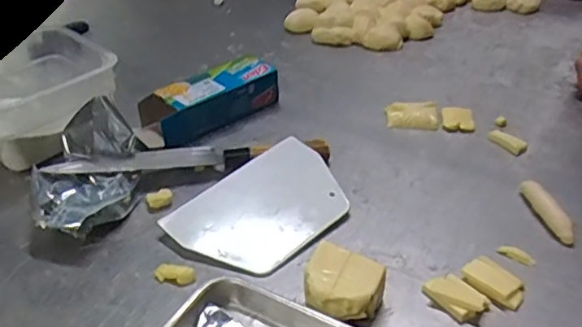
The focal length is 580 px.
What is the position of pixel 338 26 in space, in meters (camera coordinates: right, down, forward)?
(0.078, -0.226, 0.950)

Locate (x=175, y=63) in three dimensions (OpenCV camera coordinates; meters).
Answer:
(-0.185, -0.161, 0.922)

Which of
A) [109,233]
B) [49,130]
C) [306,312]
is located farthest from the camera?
[49,130]

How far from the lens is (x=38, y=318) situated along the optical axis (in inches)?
20.15

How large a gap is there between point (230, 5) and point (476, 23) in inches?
17.72

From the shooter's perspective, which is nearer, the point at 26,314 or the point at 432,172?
the point at 26,314

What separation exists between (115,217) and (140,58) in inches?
16.07

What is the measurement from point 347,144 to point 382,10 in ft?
1.16

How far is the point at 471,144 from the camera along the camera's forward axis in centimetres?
71.0

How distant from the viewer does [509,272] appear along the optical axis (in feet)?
1.76

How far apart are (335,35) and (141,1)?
43.3 centimetres

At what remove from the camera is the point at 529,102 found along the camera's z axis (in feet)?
2.54

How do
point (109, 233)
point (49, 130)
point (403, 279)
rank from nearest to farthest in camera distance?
point (403, 279), point (109, 233), point (49, 130)

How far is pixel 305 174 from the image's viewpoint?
636 millimetres

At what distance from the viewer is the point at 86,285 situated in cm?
54.2

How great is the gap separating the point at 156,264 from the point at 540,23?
763mm

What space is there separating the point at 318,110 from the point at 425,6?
354 millimetres

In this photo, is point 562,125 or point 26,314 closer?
point 26,314

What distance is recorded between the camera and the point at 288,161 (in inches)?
25.53

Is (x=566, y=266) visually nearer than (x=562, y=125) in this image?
Yes

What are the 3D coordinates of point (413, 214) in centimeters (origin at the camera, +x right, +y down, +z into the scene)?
(13.1, 5.4, 61.5)

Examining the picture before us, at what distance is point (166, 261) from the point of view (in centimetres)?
55.9

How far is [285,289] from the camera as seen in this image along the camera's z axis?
0.53m
